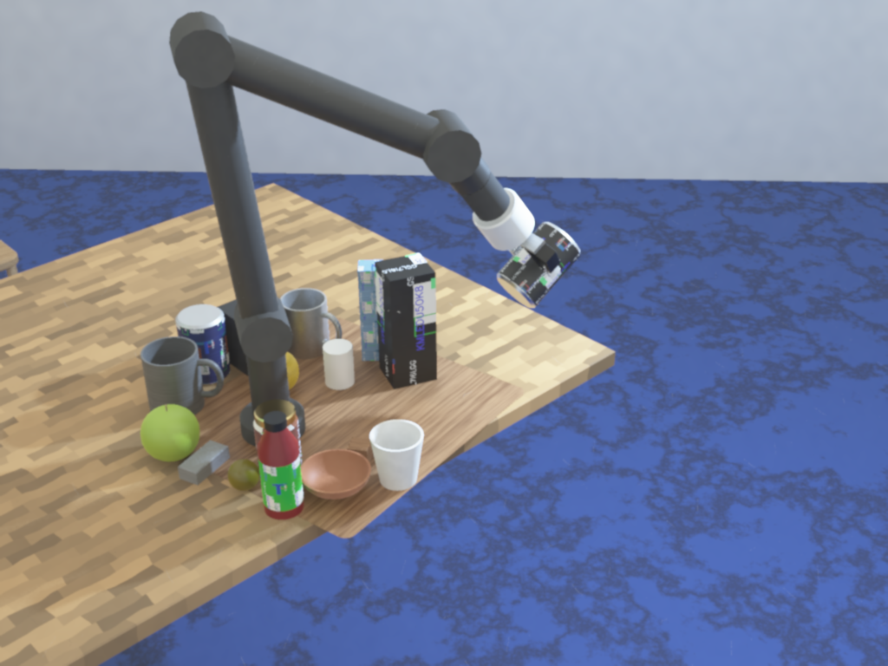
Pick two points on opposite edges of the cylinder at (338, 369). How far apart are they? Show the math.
Real span ≈ 7.9 cm
Opposite edges: (337, 339), (340, 389)
Apparent span = √((340 - 337)² + (389 - 339)²) = 50 px
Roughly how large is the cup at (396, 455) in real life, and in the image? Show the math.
Real span ≈ 9.8 cm
Opposite edges: (396, 420), (396, 490)
Apparent span = 490 - 420 = 70 px
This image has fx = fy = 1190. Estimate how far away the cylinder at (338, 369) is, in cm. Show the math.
Depth = focal length × real span / apparent span = 1190 × 7.9 / 50 = 188.0 cm
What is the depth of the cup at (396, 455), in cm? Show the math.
Depth = focal length × real span / apparent span = 1190 × 9.8 / 70 = 166.6 cm
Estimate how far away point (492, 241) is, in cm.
166.8
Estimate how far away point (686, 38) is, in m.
4.50
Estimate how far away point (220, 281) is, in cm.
217.3
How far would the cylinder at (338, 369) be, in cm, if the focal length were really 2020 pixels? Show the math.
Depth = focal length × real span / apparent span = 2020 × 7.9 / 50 = 319.2 cm
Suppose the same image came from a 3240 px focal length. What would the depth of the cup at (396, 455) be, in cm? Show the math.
Depth = focal length × real span / apparent span = 3240 × 9.8 / 70 = 453.6 cm
